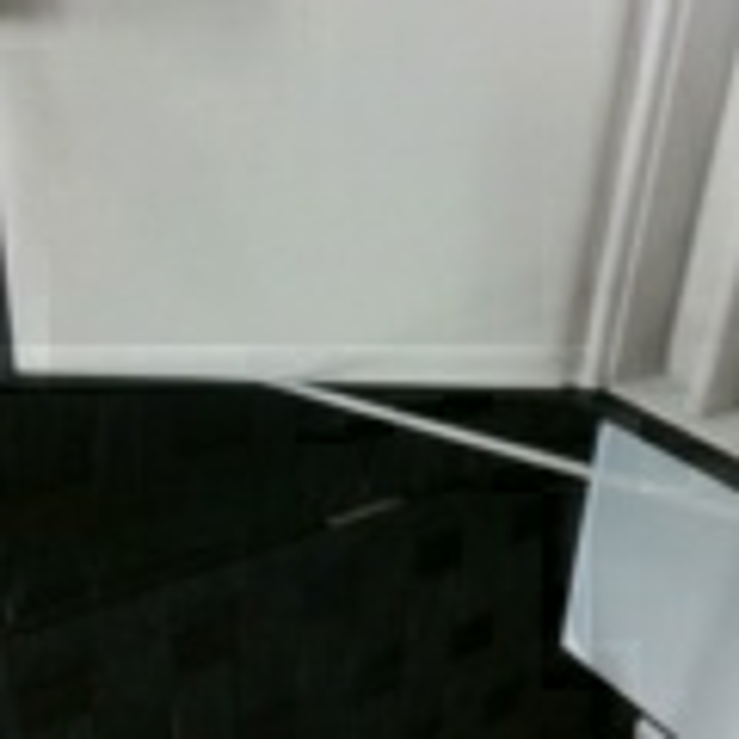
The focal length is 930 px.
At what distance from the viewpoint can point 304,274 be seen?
273 mm

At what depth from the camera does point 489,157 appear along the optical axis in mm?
265

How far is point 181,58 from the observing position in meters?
0.24

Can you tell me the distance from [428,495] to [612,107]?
1.000 feet

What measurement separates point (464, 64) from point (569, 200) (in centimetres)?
5.0

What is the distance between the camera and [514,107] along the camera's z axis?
26.1cm

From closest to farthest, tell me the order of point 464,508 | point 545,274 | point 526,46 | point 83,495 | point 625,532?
1. point 526,46
2. point 545,274
3. point 83,495
4. point 625,532
5. point 464,508

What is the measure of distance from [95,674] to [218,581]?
6.9 centimetres

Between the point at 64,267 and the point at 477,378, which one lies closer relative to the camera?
the point at 64,267

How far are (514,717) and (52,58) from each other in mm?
567

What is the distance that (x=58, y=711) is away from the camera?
0.44 meters

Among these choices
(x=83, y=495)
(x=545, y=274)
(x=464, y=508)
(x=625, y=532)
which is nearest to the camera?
(x=545, y=274)

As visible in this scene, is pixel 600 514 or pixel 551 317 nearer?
pixel 551 317

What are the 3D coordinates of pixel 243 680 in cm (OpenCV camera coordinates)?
(-8.3, 15.0, 50.1)

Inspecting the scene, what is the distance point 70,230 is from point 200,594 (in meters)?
0.25

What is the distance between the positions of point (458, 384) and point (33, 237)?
0.13 metres

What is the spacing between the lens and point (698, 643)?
1.412 ft

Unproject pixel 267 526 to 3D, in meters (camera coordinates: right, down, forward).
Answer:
(-0.066, 0.065, 0.471)

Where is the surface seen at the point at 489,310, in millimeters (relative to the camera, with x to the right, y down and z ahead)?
(28, -27, 286)

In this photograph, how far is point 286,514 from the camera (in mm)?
475

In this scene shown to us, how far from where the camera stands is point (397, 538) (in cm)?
53.2

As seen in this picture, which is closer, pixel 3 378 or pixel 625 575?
pixel 3 378

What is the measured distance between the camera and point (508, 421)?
0.56m
